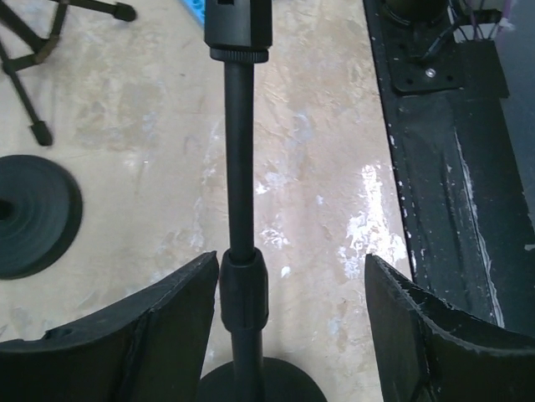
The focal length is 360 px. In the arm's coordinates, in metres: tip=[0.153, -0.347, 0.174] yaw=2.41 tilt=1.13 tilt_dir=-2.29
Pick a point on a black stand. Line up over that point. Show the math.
Black stand: pixel (17, 200)
Going straight down, the gripper lands at: (301, 288)
Error right in the picture ≈ -0.243 m
Error up in the picture ≈ 0.070 m
Picture right, in the arm's axes = (cos(yaw), sin(yaw)) = (cos(2.41), sin(2.41)) = (-0.744, 0.668)
Picture up, in the arm's axes = (-sin(yaw), cos(yaw)) = (-0.668, -0.744)
Move = error right × picture right + error up × picture up = -0.243 × (-0.744, 0.668) + 0.070 × (-0.668, -0.744) = (0.134, -0.214) m
Target = tip + move = (0.153, -0.347) + (0.134, -0.214) = (0.287, -0.561) m
Distance to move = √(0.134² + (-0.214)²) = 0.252 m
Lined up before the move (within 0.02 m)? 0.252 ≥ 0.02, so no
